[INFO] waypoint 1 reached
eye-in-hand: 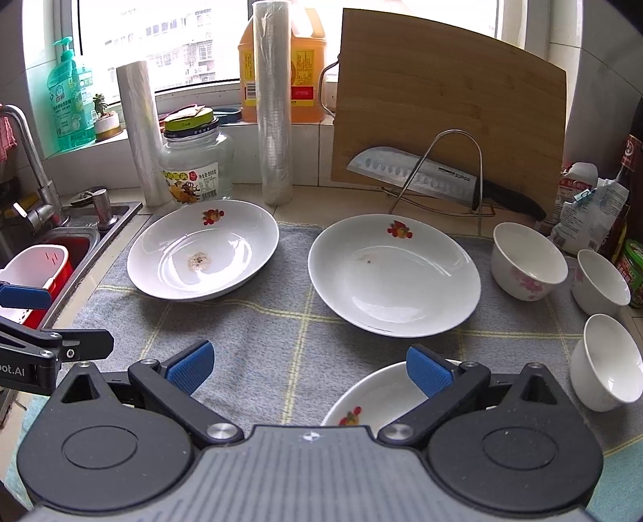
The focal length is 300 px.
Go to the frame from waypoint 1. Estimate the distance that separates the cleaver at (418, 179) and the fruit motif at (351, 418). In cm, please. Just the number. 30.1
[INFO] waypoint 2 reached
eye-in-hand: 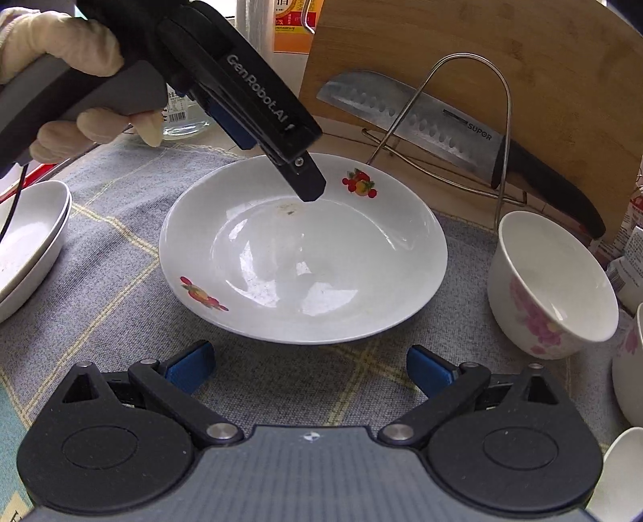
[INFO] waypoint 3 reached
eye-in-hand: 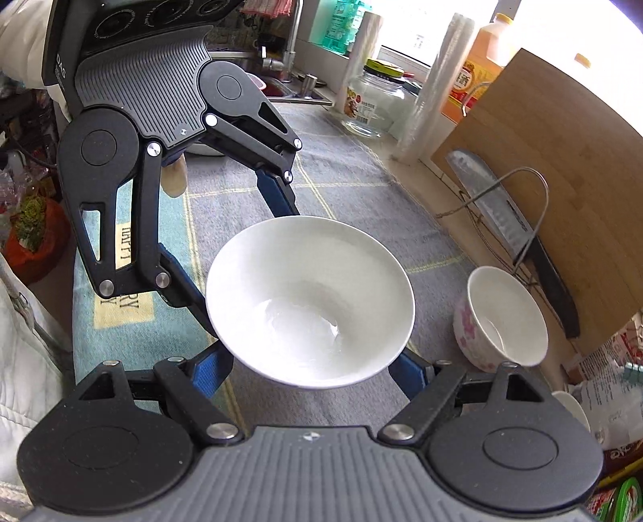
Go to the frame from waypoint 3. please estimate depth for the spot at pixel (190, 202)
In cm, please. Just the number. 30.0
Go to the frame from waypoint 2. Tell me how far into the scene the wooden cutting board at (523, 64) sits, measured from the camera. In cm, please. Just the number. 15.9
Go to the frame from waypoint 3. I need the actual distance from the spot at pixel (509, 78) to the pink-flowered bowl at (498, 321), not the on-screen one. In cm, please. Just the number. 33.7
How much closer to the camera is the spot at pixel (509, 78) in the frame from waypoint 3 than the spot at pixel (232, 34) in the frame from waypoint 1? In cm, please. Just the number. 14.3
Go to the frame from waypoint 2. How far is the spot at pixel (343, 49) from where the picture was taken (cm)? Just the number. 22.0
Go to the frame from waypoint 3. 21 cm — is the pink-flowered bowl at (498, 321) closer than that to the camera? Nope.
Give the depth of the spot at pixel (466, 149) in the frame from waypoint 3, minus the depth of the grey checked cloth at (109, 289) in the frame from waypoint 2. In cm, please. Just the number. 17.8
